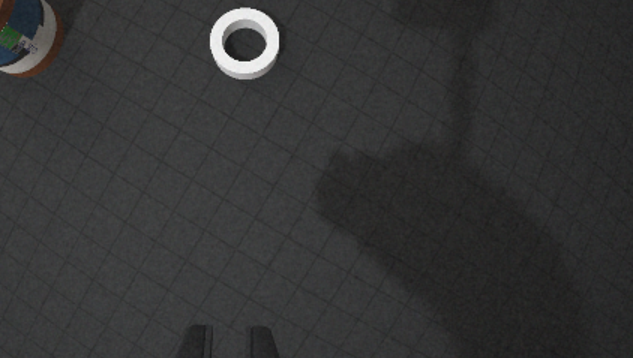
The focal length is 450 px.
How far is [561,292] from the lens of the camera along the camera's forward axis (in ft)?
1.149

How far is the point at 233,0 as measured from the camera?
0.319 meters

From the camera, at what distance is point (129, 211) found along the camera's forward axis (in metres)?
0.307

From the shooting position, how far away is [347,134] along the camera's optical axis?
1.075 feet

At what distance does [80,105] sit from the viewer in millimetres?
303

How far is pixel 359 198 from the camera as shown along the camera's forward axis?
328 millimetres

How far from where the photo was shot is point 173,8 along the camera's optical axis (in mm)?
313

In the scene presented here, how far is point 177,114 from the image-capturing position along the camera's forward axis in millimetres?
313

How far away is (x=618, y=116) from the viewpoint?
1.183 ft

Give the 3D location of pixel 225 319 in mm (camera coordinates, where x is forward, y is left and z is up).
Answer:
(315, 64, -104)
